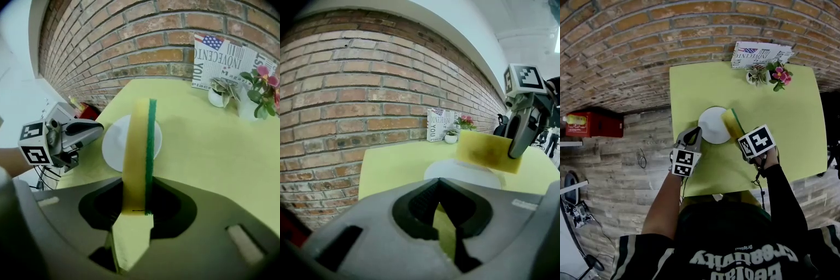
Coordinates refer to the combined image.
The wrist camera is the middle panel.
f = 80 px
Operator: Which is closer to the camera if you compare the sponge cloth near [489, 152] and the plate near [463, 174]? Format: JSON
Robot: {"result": "sponge cloth"}
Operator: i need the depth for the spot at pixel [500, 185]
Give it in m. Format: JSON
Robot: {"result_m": 0.102}
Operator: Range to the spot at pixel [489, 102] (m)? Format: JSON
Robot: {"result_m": 0.809}
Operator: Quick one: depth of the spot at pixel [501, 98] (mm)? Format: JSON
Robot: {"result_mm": 1100}
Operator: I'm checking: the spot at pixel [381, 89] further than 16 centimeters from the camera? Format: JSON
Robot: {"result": true}
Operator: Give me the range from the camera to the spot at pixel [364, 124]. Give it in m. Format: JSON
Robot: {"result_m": 0.302}
